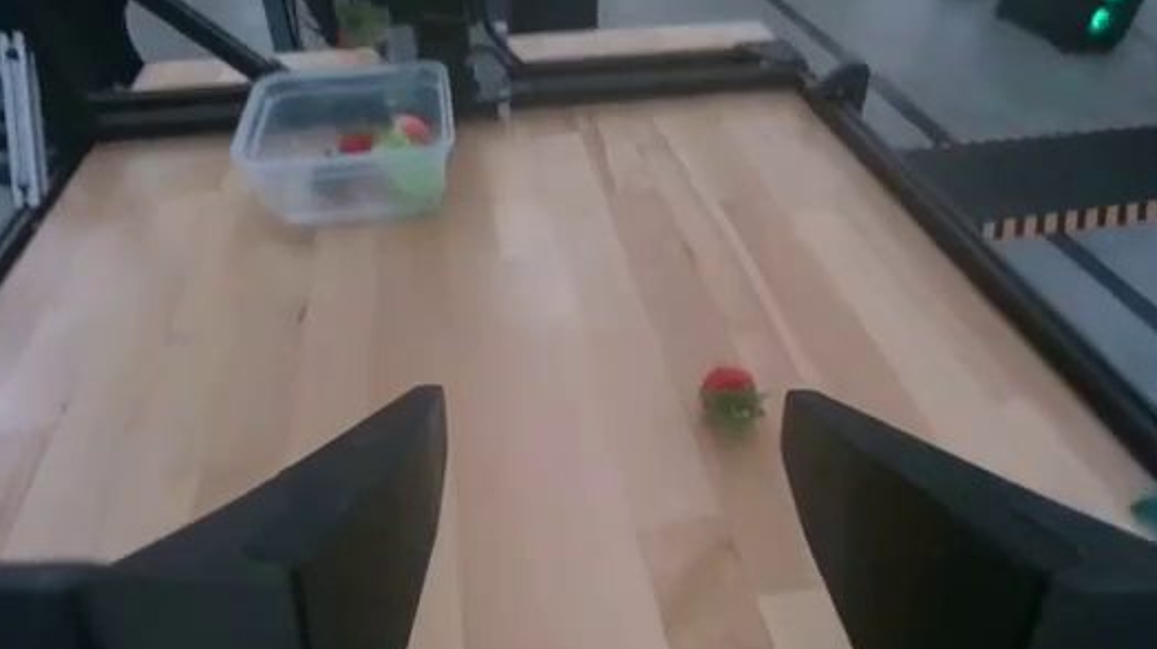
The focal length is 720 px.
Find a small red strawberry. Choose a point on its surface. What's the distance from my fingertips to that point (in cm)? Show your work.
Where the fingertips would meet: pixel (615, 437), depth: about 10.9 cm
Small red strawberry: pixel (731, 398), depth: about 42.0 cm
Ahead = object depth - fingertip depth = 42.0 - 10.9 = 31.1 cm
Right of the fingertips: about 9.8 cm
Down from the fingertips: about 3.0 cm
Straight-line distance = sqrt(ahead^2 + right^2 + down^2) = sqrt(31.1^2 + 9.8^2 + 3.0^2) = 32.7 cm
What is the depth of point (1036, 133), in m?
2.445
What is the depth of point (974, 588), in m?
0.067
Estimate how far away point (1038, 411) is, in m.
0.434
